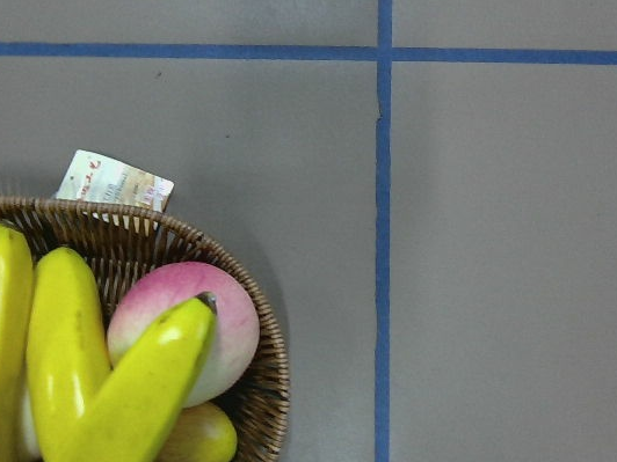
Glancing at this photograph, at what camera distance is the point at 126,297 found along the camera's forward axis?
0.978ft

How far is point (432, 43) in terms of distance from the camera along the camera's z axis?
38.1 cm

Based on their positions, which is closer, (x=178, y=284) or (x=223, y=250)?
(x=178, y=284)

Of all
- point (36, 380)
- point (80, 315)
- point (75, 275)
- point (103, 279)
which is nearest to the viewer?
point (36, 380)

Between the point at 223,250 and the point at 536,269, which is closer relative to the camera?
the point at 223,250

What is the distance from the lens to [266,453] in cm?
32.7

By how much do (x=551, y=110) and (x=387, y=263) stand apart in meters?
0.158

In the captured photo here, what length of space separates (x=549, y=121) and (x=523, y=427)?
0.704 ft

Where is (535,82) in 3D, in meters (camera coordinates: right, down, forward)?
(0.159, -0.104, 0.381)

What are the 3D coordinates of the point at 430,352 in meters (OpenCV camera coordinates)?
(0.084, 0.084, 0.371)

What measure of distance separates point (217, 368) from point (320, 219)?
0.133 metres

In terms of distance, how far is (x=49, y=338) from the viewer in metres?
0.284

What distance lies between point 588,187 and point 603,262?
0.054 meters

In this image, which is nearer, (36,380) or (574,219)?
(36,380)

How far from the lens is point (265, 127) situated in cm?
37.7

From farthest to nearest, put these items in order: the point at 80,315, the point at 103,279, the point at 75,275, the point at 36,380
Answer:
1. the point at 103,279
2. the point at 75,275
3. the point at 80,315
4. the point at 36,380

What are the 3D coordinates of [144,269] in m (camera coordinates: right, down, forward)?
(-0.111, 0.026, 0.362)

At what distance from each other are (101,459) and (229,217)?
7.15 inches

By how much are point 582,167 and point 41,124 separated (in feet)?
1.249

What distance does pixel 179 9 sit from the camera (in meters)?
0.380

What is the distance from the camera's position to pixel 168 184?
14.66 inches

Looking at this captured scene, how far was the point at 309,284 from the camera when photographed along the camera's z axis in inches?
14.64

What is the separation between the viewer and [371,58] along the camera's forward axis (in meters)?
0.380
